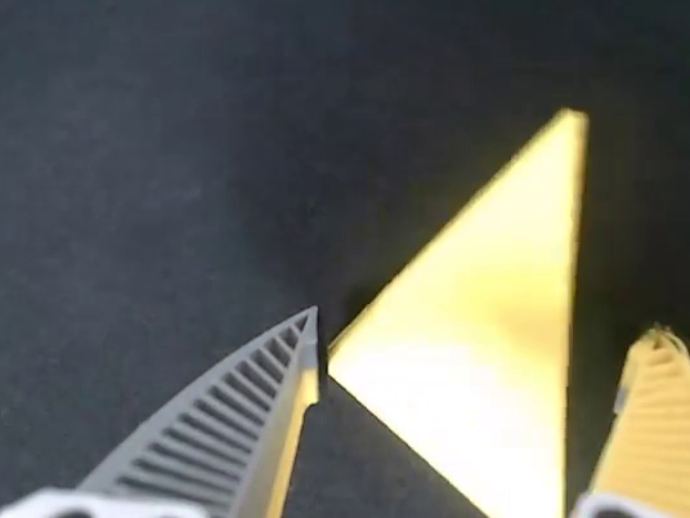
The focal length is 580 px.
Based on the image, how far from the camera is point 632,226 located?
0.105m

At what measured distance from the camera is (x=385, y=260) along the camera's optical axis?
0.114 meters

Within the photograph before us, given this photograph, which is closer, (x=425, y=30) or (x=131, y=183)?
(x=425, y=30)

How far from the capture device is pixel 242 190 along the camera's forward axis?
0.115 metres

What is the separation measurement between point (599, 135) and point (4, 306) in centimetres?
13.0

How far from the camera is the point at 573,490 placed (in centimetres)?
12.2

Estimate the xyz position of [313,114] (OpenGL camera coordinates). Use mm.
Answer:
(-6, 27, -108)

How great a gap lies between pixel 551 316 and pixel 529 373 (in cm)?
1.2

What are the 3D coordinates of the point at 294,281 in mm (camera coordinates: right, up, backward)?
(-10, -5, -119)

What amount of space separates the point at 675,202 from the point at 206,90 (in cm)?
8.8

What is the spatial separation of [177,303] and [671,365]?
0.316 feet

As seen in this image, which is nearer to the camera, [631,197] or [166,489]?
[166,489]

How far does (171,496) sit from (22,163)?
0.080 m

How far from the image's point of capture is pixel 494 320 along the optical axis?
11.1 centimetres

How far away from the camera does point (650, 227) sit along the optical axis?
0.344 feet

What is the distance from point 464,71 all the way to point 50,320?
10.4 cm

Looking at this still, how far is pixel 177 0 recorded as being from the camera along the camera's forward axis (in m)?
0.107

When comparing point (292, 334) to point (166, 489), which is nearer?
point (166, 489)

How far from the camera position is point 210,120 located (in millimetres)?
112

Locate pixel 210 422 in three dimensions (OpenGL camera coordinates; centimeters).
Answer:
(-2.1, -2.6, -9.4)

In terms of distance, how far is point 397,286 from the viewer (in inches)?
4.50
